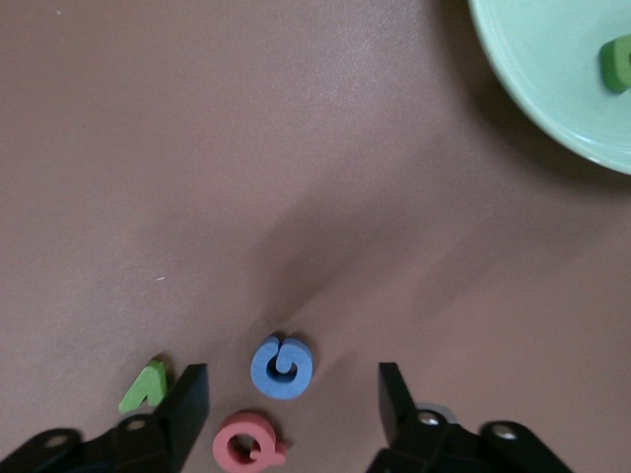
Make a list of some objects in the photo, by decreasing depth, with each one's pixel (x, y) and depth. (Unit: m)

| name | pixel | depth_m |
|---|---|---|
| blue foam letter | [279, 371] | 0.196 |
| light green plate | [545, 53] | 0.170 |

